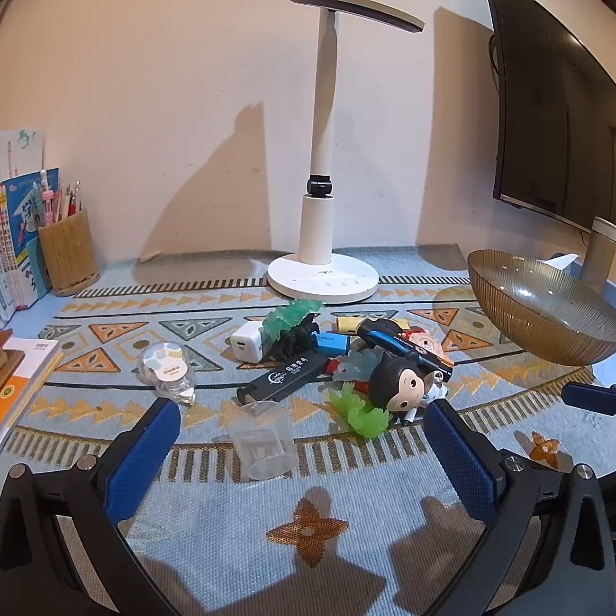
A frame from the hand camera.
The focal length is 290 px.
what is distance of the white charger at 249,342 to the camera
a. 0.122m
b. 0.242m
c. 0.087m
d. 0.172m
b.
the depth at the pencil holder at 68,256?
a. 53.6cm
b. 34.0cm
b.
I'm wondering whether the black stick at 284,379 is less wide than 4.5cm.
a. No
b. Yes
b.
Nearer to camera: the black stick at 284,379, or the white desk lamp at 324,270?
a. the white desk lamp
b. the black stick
b.
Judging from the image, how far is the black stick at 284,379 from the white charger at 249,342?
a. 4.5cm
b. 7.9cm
a.
